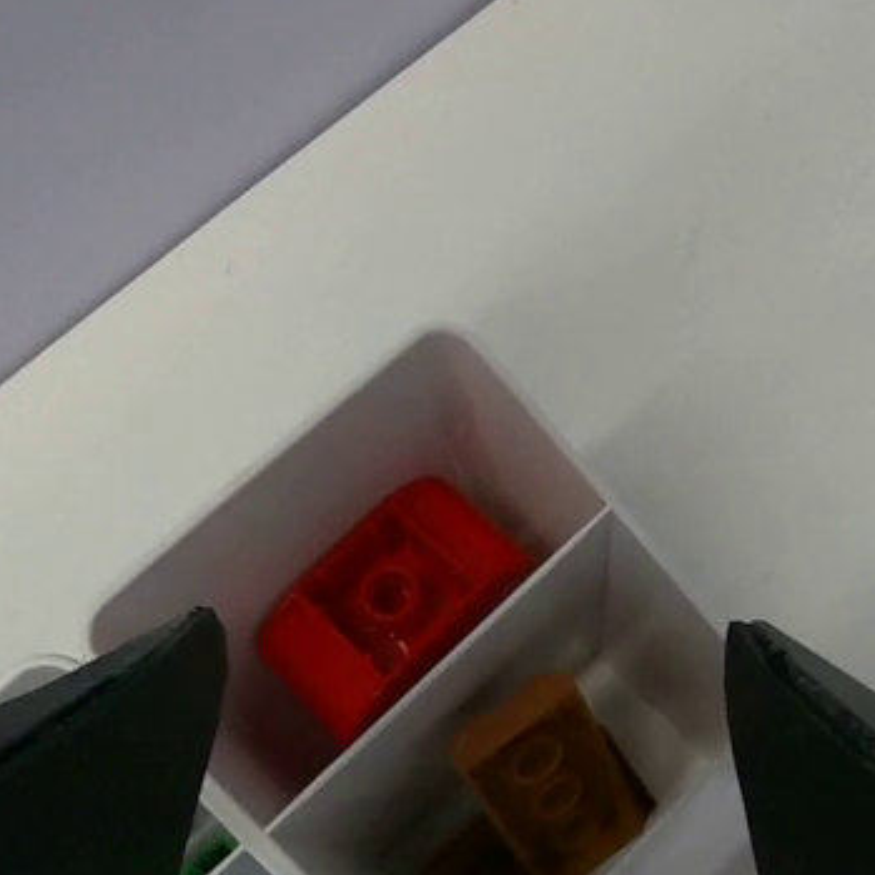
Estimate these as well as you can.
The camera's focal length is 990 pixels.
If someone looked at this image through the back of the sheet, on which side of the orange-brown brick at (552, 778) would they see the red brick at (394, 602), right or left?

right

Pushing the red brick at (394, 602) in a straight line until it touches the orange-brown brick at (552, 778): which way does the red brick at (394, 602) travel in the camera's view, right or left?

right

